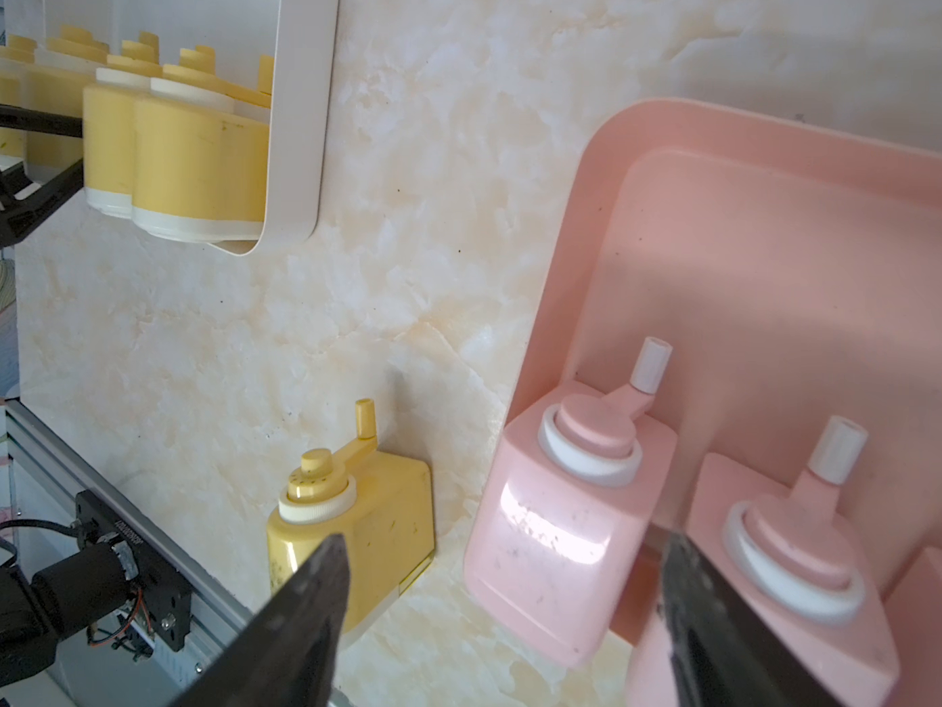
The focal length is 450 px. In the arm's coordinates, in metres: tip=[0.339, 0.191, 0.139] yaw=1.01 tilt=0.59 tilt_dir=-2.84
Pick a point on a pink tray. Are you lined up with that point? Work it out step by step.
Pink tray: pixel (936, 297)
Going straight down, the gripper lands at: (582, 468)
Offset right in the picture: about 0.101 m
Offset up in the picture: about 0.049 m
Picture right, in the arm's axes = (cos(yaw), sin(yaw)) = (cos(1.01), sin(1.01)) = (0.532, 0.847)
Picture up, in the arm's axes = (-sin(yaw), cos(yaw)) = (-0.847, 0.532)
Move = offset right * picture right + offset up * picture up = 0.101 * (0.532, 0.847) + 0.049 * (-0.847, 0.532) = (0.012, 0.112) m
New position = tip + move = (0.339, 0.191) + (0.012, 0.112) = (0.351, 0.303) m
Distance to move = sqrt(0.012^2 + 0.112^2) = 0.113 m
Lined up (within 0.02 m)? 0.113 >= 0.02, so no
